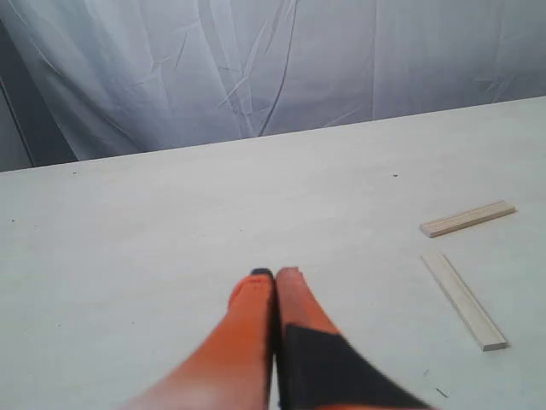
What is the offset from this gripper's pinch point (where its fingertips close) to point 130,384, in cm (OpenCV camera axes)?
(-10.6, 11.4, 19.3)

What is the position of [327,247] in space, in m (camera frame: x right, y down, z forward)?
(0.057, 0.063, 0.432)

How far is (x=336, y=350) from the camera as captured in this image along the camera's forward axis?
0.251ft

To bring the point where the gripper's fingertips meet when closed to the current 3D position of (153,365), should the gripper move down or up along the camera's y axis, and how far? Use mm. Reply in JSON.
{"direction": "down", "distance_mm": 105}

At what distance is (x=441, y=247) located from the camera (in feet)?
1.377

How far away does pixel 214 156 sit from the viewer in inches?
25.52

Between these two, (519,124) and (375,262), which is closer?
(375,262)

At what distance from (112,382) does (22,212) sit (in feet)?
1.063

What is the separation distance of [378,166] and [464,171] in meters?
0.108

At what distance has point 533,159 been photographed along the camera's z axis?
1.859 feet

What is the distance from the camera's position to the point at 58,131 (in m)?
0.895

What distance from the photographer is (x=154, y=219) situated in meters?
0.504

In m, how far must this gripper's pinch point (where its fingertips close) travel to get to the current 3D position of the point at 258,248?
0.322

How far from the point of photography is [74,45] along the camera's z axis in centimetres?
74.3

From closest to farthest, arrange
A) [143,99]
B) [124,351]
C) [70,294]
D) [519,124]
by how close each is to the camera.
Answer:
[124,351], [70,294], [519,124], [143,99]

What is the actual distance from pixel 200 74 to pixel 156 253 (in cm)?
42.9

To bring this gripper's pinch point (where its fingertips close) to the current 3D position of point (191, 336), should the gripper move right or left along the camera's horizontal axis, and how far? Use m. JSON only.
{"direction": "left", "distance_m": 0.067}

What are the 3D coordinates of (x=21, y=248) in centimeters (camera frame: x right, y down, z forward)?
(-27.9, 6.9, 47.4)

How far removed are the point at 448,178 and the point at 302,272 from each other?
0.837 feet

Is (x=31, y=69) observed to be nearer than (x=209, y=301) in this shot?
No

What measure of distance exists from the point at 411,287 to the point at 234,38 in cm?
54.7

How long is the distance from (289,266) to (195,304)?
0.096 metres

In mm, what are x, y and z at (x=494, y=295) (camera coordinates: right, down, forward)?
(189, 92, 360)

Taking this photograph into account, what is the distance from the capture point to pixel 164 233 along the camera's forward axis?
47.7 centimetres

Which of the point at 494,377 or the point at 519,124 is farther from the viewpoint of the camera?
the point at 519,124

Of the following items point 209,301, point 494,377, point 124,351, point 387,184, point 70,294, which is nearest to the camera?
point 494,377

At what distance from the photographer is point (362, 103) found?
0.851m
